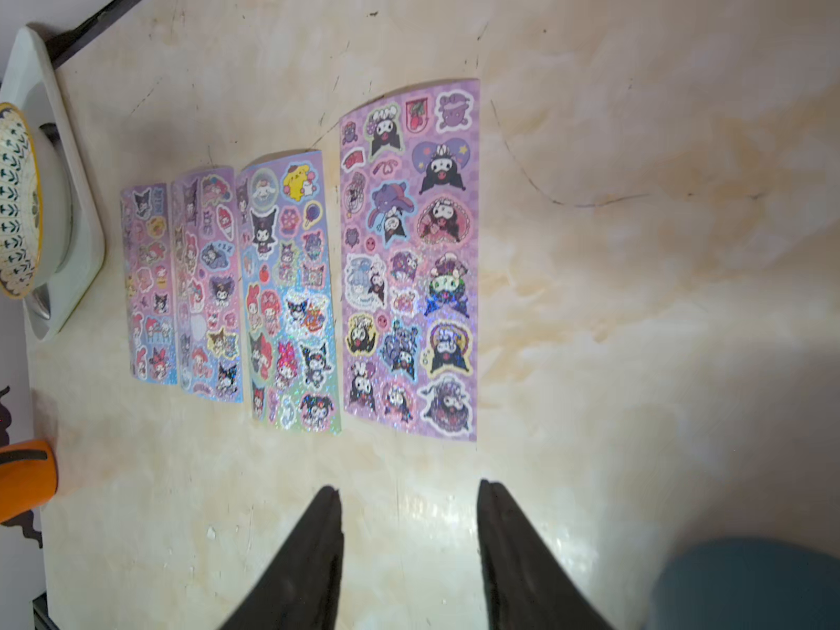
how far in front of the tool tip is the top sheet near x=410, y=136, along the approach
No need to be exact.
142mm forward.
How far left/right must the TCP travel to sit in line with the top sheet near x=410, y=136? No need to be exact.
My estimate is 2mm left.
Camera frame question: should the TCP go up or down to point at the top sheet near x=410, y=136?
Camera frame says up.
